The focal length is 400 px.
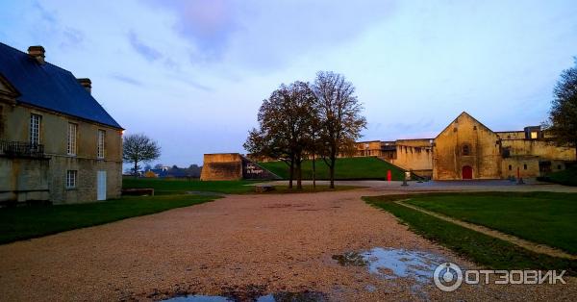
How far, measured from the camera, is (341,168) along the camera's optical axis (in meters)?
62.8

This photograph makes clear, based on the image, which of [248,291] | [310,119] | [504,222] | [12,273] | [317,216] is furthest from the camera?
[310,119]

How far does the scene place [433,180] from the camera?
53.7 m

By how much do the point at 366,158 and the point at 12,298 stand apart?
7110cm

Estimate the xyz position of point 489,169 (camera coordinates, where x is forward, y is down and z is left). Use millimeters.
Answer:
(52625, 2498, -26712)

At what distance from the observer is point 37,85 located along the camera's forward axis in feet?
76.7

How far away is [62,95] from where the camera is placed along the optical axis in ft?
82.1

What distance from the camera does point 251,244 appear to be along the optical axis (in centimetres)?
933

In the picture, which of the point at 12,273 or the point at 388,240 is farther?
the point at 388,240

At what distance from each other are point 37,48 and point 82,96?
13.4ft

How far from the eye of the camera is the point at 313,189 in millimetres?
35000

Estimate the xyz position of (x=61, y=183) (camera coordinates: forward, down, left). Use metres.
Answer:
(22.80, 1.86, 13.13)

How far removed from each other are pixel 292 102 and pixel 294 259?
91.4 ft

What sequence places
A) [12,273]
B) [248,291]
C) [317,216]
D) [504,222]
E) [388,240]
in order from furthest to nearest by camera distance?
1. [317,216]
2. [504,222]
3. [388,240]
4. [12,273]
5. [248,291]

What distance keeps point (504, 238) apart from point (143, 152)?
59.9m

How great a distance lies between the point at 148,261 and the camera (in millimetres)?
7637

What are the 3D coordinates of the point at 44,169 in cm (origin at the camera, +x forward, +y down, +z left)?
(2048, 97, 1264)

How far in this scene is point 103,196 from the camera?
89.5 ft

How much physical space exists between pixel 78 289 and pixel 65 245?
426 centimetres

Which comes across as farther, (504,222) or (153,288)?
(504,222)

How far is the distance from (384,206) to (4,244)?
1500 centimetres

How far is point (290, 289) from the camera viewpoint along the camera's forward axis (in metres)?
5.62
